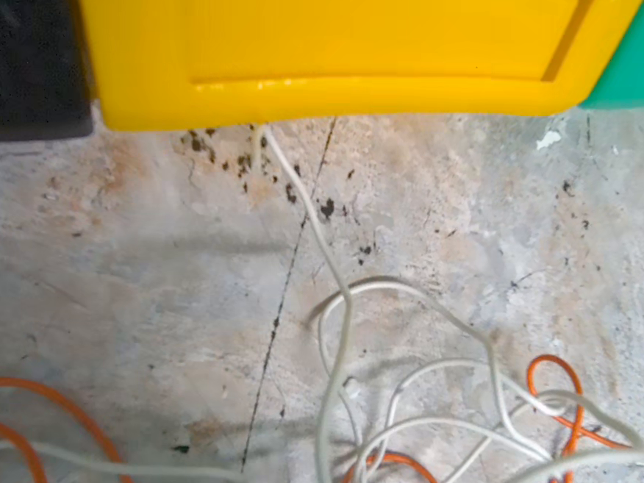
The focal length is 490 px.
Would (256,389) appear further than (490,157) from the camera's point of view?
No

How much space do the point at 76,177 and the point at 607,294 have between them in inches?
6.69

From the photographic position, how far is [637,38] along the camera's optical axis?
12.8 centimetres

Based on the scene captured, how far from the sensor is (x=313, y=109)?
10.9 centimetres

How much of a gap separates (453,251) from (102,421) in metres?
0.106

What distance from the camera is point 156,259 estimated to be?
122mm

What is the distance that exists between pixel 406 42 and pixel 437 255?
0.061m

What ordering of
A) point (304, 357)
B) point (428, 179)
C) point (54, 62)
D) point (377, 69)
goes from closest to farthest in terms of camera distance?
point (54, 62) < point (377, 69) < point (304, 357) < point (428, 179)

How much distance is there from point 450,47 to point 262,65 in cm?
4.3

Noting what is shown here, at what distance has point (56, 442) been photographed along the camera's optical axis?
0.353 feet

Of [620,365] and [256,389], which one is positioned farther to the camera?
[620,365]

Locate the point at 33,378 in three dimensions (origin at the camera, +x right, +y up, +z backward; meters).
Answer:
(-0.063, -0.029, -0.108)

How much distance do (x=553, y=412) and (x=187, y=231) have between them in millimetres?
127

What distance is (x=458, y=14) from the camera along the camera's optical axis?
111mm

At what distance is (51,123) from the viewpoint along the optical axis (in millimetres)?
91

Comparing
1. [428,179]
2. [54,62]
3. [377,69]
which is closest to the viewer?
[54,62]

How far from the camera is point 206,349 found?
122 mm

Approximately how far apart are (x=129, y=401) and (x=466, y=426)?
96 millimetres

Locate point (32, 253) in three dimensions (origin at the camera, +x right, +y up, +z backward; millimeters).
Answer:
(-64, -3, -113)

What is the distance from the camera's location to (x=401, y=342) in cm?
14.1

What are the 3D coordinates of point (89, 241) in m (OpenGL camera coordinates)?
(-0.053, -0.001, -0.118)

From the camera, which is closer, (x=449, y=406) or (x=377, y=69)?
(x=377, y=69)

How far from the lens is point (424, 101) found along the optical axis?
0.119 m
